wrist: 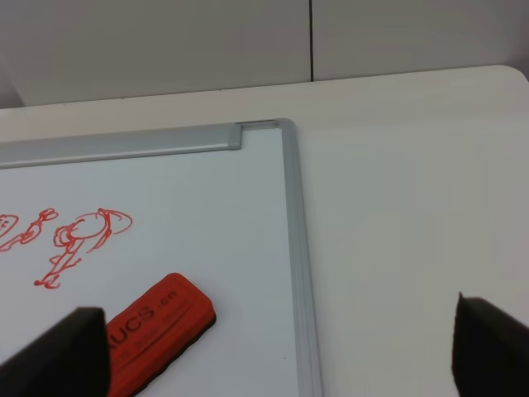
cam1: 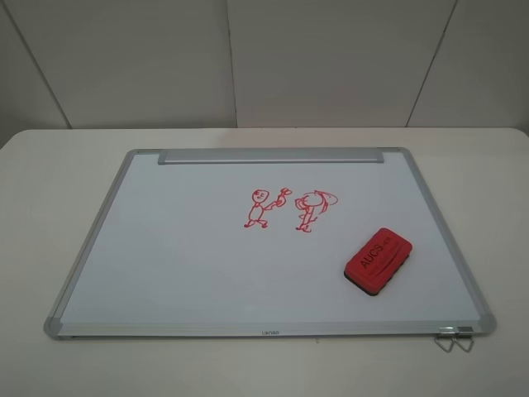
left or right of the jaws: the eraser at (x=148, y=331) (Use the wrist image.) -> left
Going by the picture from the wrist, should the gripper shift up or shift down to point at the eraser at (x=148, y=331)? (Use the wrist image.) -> down
